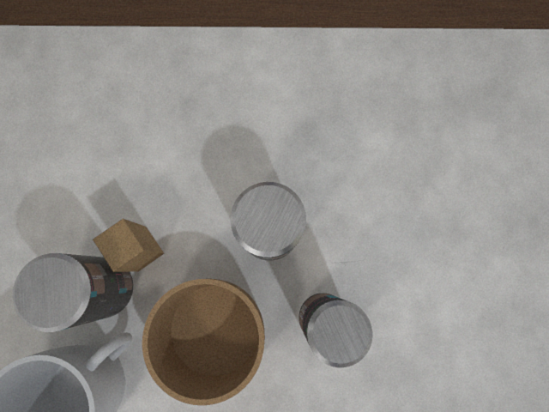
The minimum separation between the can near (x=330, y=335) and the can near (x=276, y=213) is 52 millimeters.
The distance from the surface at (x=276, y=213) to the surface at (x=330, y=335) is 109 millimeters.
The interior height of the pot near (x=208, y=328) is 78 millimeters.
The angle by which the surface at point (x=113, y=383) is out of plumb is 4 deg.
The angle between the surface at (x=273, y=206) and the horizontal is 0 deg.
